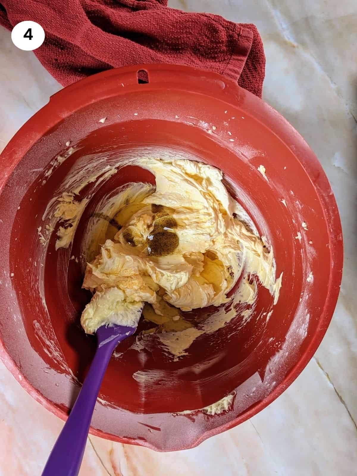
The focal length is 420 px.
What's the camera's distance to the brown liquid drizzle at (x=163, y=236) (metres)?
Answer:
0.350 metres
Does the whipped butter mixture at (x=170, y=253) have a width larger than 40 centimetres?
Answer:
no
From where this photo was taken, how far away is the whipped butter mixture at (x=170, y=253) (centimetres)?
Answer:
35.1 centimetres
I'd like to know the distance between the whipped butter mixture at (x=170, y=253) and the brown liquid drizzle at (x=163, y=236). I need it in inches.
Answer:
0.6 inches
